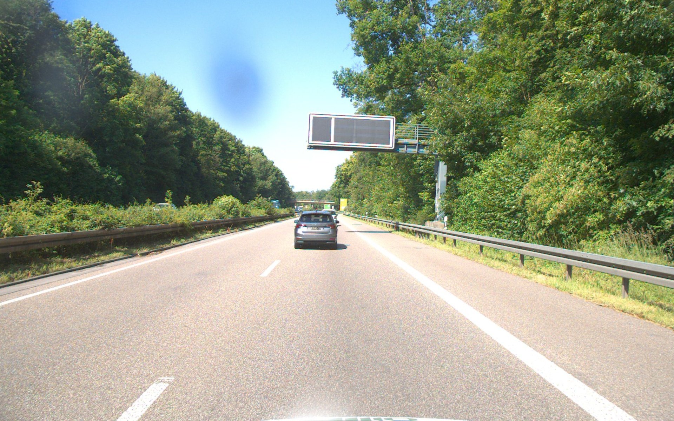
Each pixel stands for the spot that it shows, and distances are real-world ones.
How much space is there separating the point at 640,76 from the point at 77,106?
203 feet

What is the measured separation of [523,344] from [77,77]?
71.0 metres

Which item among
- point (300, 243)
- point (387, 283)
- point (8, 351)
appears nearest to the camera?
point (8, 351)

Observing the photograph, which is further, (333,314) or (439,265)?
(439,265)

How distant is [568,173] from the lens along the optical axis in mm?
15388

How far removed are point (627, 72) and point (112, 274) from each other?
12.4 m

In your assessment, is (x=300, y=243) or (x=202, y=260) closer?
(x=202, y=260)

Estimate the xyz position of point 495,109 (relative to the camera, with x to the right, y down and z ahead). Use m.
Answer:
(7.59, -4.62, 28.22)

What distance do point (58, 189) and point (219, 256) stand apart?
38.0 meters

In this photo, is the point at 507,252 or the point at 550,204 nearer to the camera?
the point at 550,204

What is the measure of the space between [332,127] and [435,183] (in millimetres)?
7989

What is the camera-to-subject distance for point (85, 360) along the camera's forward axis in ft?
18.4

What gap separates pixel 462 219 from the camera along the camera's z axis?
2973 centimetres

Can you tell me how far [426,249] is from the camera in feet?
72.3

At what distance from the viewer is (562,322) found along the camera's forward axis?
25.7 ft

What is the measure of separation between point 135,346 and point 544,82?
2938 cm

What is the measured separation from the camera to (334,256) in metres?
18.2

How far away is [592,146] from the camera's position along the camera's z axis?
16.0 meters

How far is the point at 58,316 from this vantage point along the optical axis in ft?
25.6

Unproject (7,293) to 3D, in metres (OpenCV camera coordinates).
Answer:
(-5.88, 1.44, 9.94)

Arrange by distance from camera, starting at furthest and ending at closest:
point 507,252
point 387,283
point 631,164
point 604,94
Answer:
1. point 507,252
2. point 631,164
3. point 604,94
4. point 387,283

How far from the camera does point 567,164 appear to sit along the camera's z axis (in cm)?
1691

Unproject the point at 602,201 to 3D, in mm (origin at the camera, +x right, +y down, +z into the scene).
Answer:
(7072, -133, 15429)
